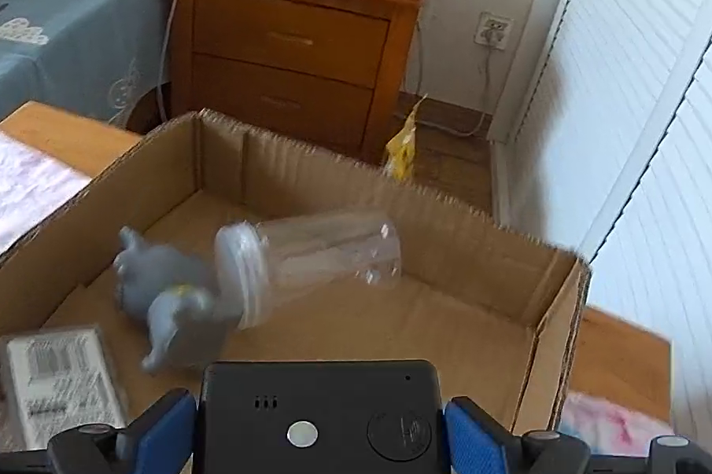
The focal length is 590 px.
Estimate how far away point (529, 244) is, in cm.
30.6
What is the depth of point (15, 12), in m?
0.778
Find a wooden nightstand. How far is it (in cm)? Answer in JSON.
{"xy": [295, 36], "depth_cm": 104.1}
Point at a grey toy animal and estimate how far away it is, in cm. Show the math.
Pixel: (168, 288)
Opposite edges: (126, 312), (215, 277)
Apparent span = √((215 − 126)² + (312 − 277)²) = 96 px
True span ≈ 4.6 cm
Depth = focal length × true span / apparent span = 590 × 4.6 / 96 = 28.3 cm
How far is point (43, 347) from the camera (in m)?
0.256
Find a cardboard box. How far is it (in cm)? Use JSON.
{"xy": [488, 302], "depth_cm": 34.0}
